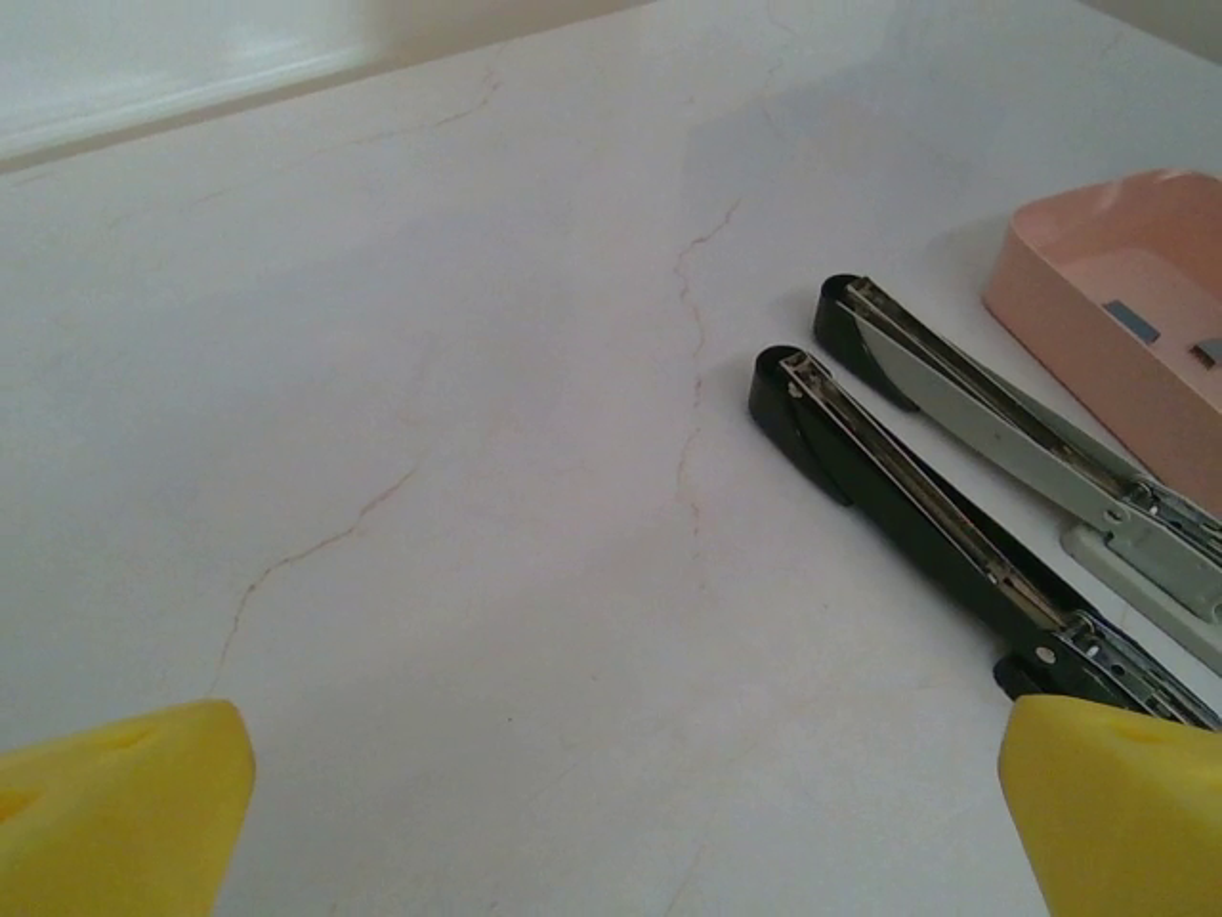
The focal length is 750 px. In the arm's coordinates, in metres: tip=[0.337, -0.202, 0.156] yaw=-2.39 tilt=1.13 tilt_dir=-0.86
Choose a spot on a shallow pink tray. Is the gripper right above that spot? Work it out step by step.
Shallow pink tray: pixel (1110, 268)
Going straight down, the gripper lands at: (590, 908)
Error right in the image: about 0.260 m
Error up in the image: about 0.280 m
Image right, in the arm's axes = (cos(yaw), sin(yaw)) = (cos(-2.39), sin(-2.39)) = (-0.731, -0.683)
Image up, in the arm's axes = (-sin(yaw), cos(yaw)) = (0.683, -0.731)
Move = error right * image right + error up * image up = 0.260 * (-0.731, -0.683) + 0.280 * (0.683, -0.731) = (0.001, -0.382) m
Target = tip + move = (0.337, -0.202) + (0.001, -0.382) = (0.338, -0.584) m
Distance to move = sqrt(0.001^2 + (-0.382)^2) = 0.382 m
Lined up (within 0.02 m)? 0.382 >= 0.02, so no
